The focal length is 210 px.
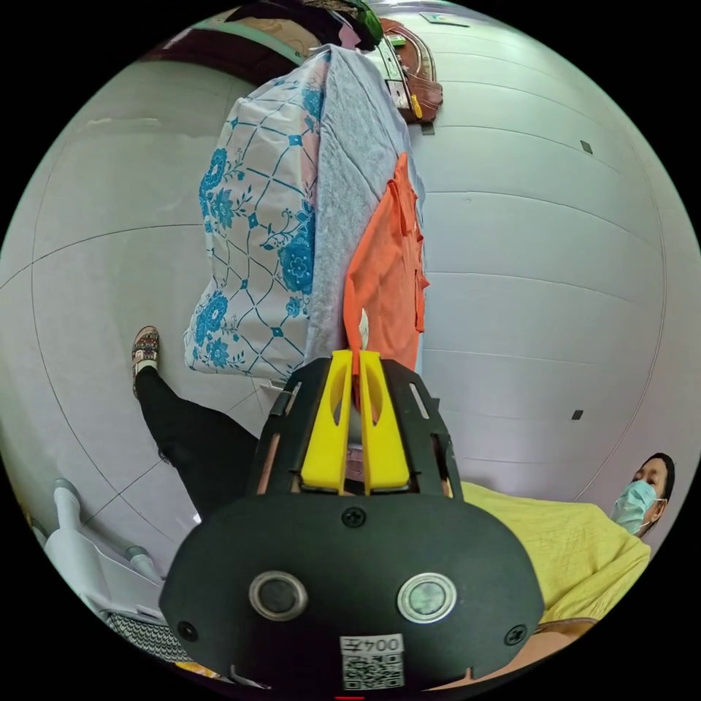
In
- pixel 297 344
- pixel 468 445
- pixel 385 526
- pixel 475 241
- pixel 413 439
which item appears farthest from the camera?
pixel 468 445

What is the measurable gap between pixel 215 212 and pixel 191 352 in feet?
0.81

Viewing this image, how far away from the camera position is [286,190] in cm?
15.2

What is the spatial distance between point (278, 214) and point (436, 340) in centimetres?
156.3

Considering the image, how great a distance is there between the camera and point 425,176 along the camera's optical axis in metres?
1.07

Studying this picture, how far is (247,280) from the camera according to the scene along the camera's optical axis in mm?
247

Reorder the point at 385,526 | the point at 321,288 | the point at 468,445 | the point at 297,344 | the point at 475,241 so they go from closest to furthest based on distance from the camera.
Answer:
the point at 385,526
the point at 321,288
the point at 297,344
the point at 475,241
the point at 468,445

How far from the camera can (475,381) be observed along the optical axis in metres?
1.53

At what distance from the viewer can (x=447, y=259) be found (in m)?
1.28

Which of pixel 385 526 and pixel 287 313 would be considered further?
pixel 287 313

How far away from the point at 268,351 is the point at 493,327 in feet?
5.11

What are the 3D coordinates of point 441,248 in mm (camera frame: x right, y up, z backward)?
(619, 755, -1272)

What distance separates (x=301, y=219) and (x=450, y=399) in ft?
6.00

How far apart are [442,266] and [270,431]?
1.56 meters

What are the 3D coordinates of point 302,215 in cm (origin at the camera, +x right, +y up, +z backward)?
(-4.8, 13.0, -16.2)

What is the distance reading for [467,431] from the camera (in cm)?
149.6

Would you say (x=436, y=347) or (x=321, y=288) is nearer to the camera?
(x=321, y=288)

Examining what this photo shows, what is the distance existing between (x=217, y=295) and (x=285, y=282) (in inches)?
6.76

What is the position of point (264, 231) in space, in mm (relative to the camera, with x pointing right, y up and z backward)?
(-95, 131, -183)

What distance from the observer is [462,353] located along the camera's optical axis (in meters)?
1.49

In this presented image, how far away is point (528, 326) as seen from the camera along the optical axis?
116.4 cm

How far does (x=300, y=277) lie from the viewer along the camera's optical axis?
196mm

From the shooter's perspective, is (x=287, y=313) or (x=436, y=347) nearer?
(x=287, y=313)
